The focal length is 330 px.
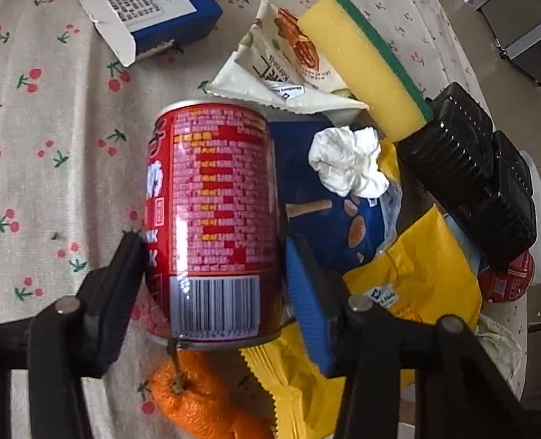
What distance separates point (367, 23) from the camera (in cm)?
14.9

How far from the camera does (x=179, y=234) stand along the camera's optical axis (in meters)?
0.101

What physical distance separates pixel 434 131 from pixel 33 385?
0.190 meters

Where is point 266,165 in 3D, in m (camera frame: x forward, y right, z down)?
(0.116, -0.001, -0.019)

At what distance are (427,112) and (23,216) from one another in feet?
0.656

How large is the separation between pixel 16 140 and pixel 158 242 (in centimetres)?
8.2

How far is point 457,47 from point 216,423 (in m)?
0.418

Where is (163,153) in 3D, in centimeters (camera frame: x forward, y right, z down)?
(10.7, -3.6, -2.2)

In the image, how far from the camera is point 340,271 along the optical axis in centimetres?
15.5

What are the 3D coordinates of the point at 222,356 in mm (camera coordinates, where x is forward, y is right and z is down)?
(142, -20, 63)

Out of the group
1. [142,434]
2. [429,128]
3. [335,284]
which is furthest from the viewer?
[429,128]

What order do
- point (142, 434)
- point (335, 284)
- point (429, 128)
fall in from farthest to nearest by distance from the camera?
point (429, 128), point (142, 434), point (335, 284)

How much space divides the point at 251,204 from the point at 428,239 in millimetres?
97

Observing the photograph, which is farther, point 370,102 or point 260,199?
point 370,102

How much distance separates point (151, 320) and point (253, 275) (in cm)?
3.8

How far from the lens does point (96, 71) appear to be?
12.8cm

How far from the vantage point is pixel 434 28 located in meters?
0.275

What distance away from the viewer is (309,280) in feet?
0.317

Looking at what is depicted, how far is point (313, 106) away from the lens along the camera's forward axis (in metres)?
0.149

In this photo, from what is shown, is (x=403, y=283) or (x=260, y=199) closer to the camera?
(x=260, y=199)

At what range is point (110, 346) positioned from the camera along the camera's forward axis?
74mm

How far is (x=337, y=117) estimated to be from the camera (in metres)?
0.159

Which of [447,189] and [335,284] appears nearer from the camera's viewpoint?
[335,284]
